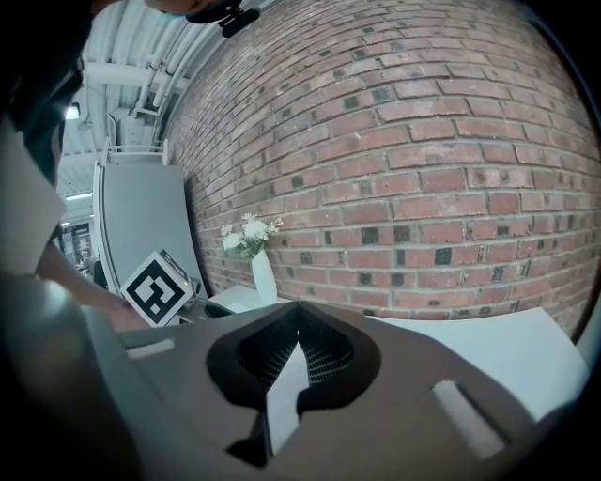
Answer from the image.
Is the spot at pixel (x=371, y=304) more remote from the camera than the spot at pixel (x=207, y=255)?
No
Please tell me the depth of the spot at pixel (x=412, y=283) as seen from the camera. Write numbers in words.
Twenty-nine centimetres
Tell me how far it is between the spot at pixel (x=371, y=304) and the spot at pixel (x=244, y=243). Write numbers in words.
Forty-one centimetres
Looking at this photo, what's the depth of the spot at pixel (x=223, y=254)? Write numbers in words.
Seventy centimetres
